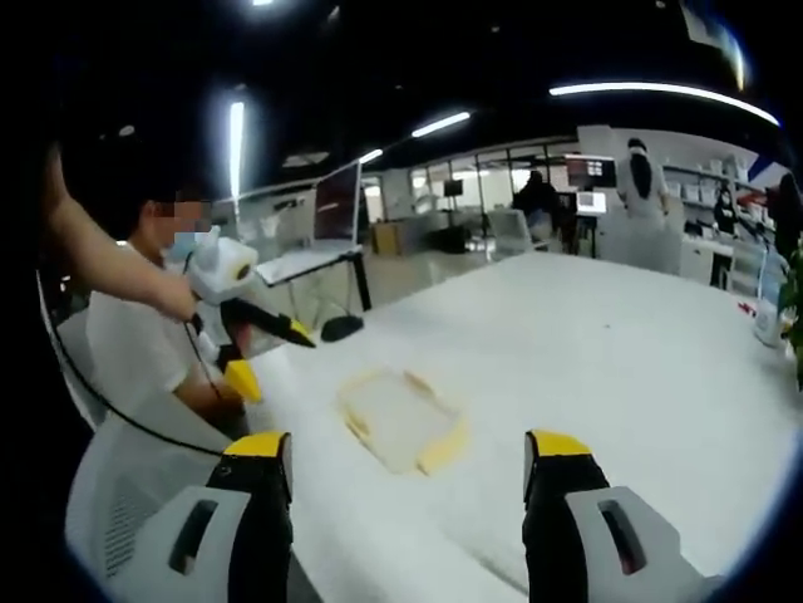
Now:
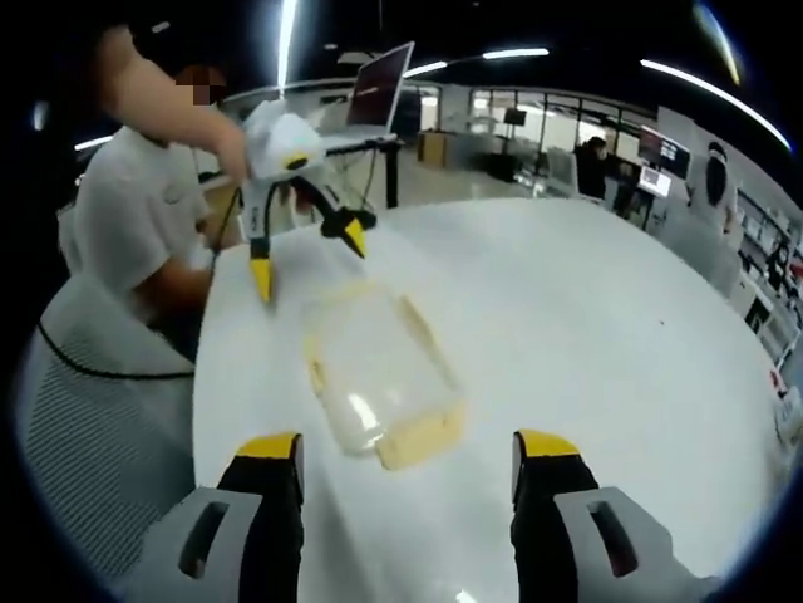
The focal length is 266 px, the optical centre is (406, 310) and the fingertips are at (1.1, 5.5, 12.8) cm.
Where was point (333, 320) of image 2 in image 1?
[357, 398]
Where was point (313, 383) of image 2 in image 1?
[358, 438]
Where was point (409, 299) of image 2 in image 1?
[409, 372]
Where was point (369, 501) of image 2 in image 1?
[417, 497]
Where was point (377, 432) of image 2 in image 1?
[410, 457]
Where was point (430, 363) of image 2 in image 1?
[435, 407]
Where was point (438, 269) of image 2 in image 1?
[424, 347]
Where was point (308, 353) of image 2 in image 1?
[346, 420]
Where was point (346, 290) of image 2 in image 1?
[359, 378]
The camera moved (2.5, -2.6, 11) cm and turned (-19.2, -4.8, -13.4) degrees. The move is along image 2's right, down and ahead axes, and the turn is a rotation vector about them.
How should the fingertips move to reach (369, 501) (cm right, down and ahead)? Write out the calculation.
Match in image 1: (417, 497)
Lens distortion: significant, but it mostly cancels in the depth
Corrected for the turn = (417, 497) rotated by (19.2, 4.8, 13.4) degrees = (408, 387)
Shift in y = 387 - 501 = -114 px
Pixels from centre = 387 - 310 = 77 px
Depth = (focal length * move down - pixels from centre * move ahead) / shift = (266 * (-2.6) - 77 * 11) / (-114) = (-691.6 - 847) / (-114) = -1538.6 / (-114) = 13.5 cm
Right of the camera ~ -2.3 cm
Down from the camera ~ 12.1 cm
Offset = (right, down, depth) - fingertips = (-2.3, 12.1, 13.5) - (1.1, 5.5, 12.8) = (-3.4, 6.6, 0.7) cm
If I closed now, would that point be between the fingertips? no
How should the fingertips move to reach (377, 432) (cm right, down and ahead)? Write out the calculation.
Match in image 1: (410, 457)
Lens distortion: too large to triangulate
Depth ~ 17.9 cm
Right of the camera ~ -2.1 cm
Down from the camera ~ 8.9 cm
Offset = (right, down, depth) - fingertips = (-2.1, 8.9, 17.9) - (1.1, 5.5, 12.8) = (-3.2, 3.4, 5.1) cm
If I closed now, would that point be between the fingertips? no
